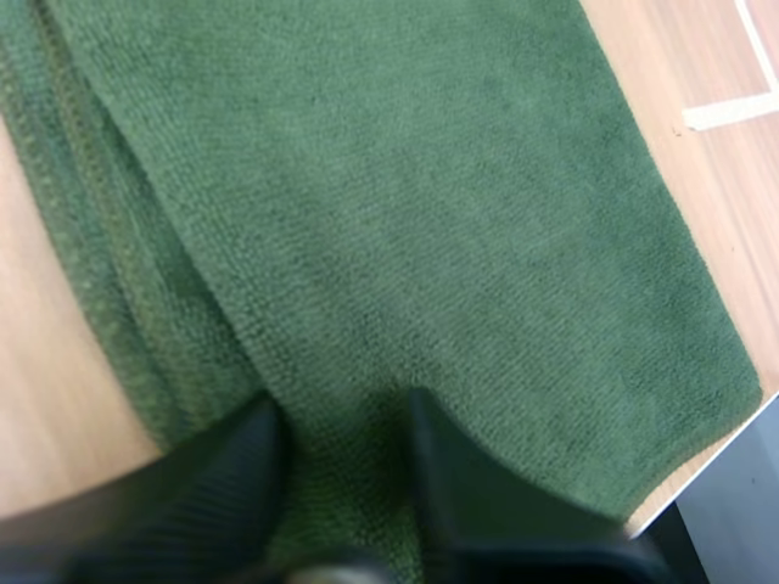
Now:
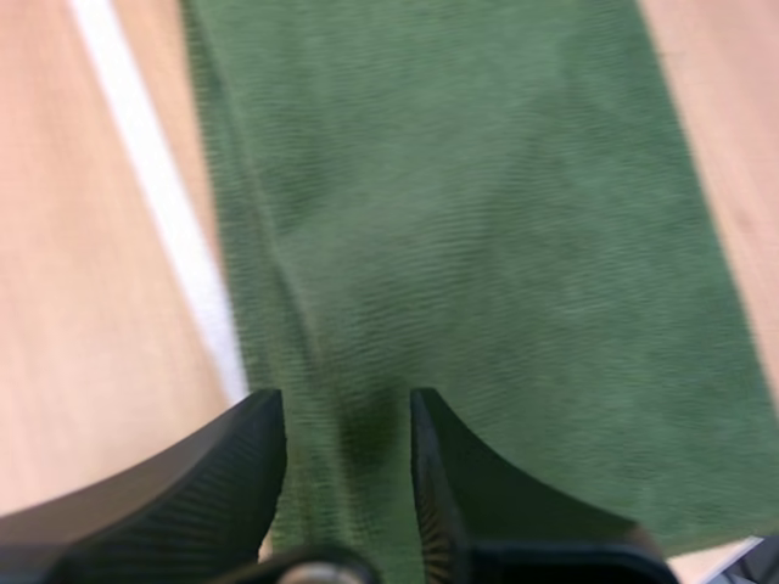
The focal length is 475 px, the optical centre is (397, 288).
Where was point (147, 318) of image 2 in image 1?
out of view
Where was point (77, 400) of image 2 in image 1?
out of view
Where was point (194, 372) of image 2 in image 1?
out of view
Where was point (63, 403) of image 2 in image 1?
out of view
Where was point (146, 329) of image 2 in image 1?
out of view
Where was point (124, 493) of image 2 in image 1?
on the gripper
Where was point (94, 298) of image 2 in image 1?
out of view
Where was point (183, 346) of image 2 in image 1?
out of view
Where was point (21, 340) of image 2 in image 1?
out of view
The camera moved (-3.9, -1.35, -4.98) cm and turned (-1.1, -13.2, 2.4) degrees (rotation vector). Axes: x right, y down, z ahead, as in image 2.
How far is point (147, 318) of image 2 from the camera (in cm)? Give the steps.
Same point in image 1: out of view, so can't triangulate
Depth ≈ 15.7 cm
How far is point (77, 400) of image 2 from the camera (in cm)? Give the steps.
Same point in image 1: out of view, so can't triangulate
Depth ≈ 14.8 cm
